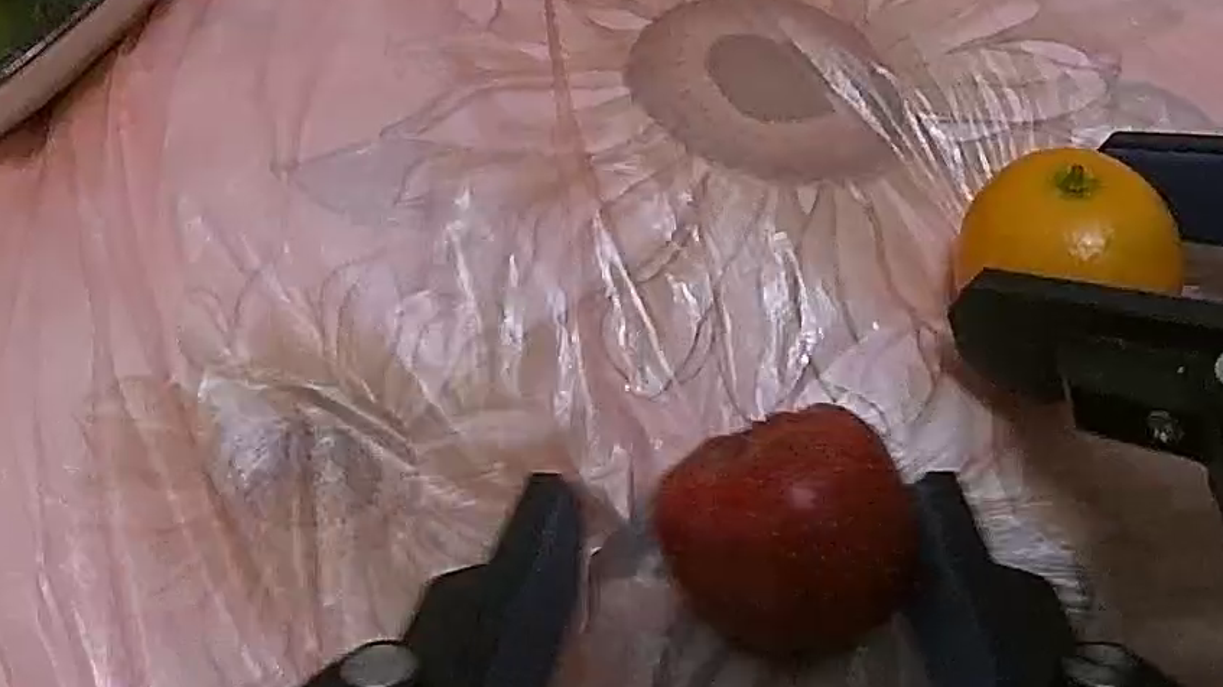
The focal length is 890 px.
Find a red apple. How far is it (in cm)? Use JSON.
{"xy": [789, 534], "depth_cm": 9.8}
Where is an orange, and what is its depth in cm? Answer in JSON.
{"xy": [1086, 215], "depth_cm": 11.7}
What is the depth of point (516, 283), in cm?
13.2
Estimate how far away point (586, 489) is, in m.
0.12
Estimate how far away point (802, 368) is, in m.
0.13
